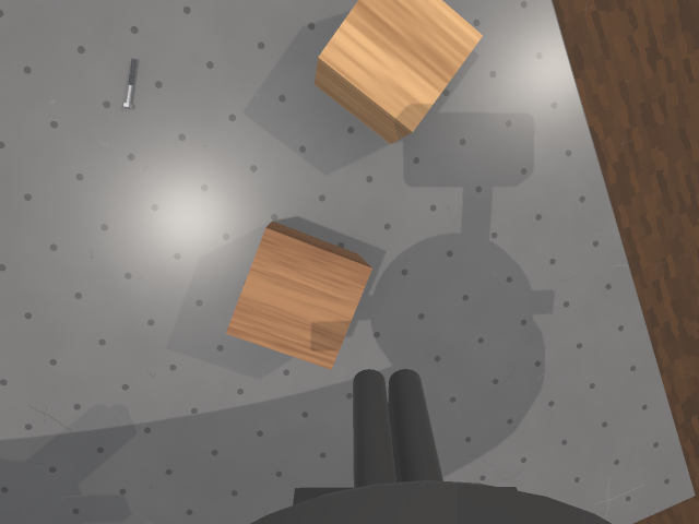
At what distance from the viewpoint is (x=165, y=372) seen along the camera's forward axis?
0.296 m

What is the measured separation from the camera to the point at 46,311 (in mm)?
283

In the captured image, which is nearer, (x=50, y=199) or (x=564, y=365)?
(x=50, y=199)

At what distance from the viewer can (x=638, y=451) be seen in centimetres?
34.0

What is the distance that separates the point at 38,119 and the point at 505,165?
277mm

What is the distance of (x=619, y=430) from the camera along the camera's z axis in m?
0.336

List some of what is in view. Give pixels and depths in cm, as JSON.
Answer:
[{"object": "cube", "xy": [299, 296], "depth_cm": 24.0}, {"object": "bolt", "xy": [130, 84], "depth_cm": 26.7}]

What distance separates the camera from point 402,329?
30.8 cm

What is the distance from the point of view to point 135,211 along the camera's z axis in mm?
280

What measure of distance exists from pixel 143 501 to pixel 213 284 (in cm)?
15.0

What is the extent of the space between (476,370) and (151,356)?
0.210m

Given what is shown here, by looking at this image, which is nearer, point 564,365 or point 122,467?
point 122,467

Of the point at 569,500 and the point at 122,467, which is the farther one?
the point at 569,500

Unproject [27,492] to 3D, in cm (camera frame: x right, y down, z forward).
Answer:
(-20.2, 14.5, 29.7)

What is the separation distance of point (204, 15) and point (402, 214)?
0.162m

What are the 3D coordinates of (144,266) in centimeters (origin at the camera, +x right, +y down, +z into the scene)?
(-12.3, 0.3, 28.5)

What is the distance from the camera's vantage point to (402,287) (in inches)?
11.98

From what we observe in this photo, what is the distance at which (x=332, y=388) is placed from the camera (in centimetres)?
30.9
